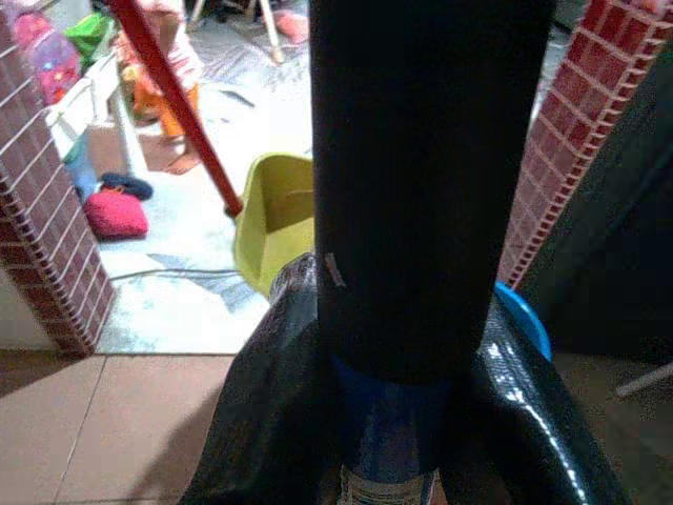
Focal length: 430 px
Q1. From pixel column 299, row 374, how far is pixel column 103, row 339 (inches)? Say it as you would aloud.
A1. forty inches

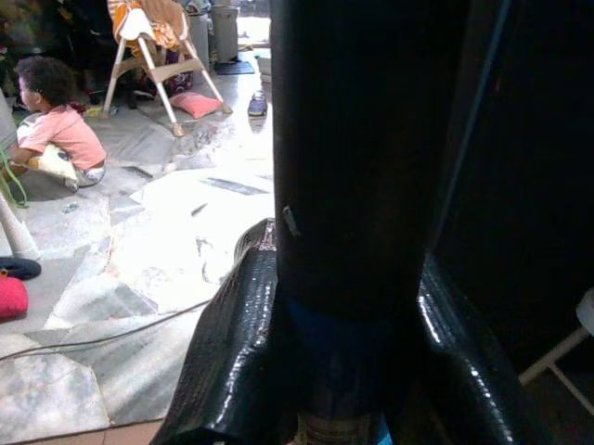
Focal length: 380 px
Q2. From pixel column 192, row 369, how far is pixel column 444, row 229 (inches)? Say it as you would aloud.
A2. twenty-eight inches

